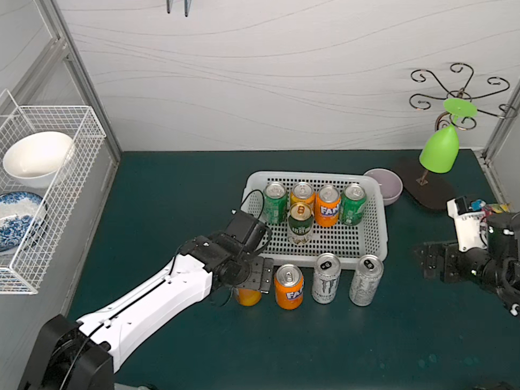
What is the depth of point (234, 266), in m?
0.60
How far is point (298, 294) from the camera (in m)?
0.86
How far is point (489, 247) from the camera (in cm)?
57.9
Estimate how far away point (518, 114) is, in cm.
112.4
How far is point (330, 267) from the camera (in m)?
0.83
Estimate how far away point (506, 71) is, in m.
1.07
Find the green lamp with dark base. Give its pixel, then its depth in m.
(428, 183), 1.154 m
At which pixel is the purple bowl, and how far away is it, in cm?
(391, 183), 112.1 cm
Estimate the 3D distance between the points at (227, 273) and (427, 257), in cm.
33.9
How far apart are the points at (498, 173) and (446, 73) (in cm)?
47.2
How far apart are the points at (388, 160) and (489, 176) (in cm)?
32.0
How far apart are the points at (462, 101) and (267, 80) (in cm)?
50.6
